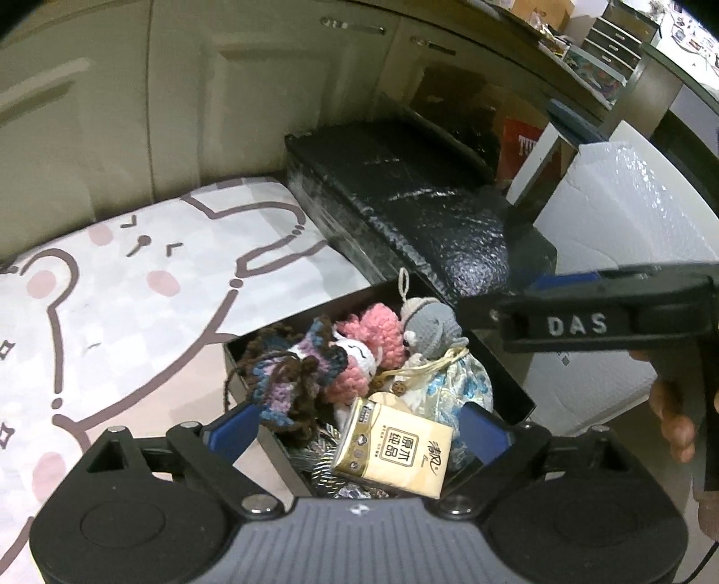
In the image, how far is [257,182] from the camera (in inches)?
16.42

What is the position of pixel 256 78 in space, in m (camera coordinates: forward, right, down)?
(0.333, -0.129, -0.323)

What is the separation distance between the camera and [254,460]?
22.7cm

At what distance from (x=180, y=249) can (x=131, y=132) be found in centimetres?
19.4

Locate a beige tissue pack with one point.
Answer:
(394,448)

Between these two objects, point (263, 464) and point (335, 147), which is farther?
point (335, 147)

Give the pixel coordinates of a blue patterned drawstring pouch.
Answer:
[458,381]

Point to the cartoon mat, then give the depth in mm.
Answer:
[135, 292], 273 mm

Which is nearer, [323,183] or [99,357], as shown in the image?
[99,357]

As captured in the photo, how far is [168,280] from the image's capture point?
29.2 centimetres

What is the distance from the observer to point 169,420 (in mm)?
221

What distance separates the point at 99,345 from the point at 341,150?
0.344m

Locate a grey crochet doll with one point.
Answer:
(432, 327)

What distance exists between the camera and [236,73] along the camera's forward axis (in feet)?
1.040

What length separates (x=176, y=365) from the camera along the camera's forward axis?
0.815 feet

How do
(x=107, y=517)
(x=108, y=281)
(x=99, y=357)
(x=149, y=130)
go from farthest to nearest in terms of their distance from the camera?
(x=149, y=130), (x=108, y=281), (x=99, y=357), (x=107, y=517)

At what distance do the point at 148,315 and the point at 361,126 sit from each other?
1.235 ft

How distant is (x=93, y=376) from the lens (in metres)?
0.216

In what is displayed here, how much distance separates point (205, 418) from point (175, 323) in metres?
0.095

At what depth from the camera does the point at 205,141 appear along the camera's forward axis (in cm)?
36.1

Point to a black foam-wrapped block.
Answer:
(404, 202)

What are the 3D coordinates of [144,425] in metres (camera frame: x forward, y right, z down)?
(0.212, -0.164, 0.081)

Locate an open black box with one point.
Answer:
(314, 310)
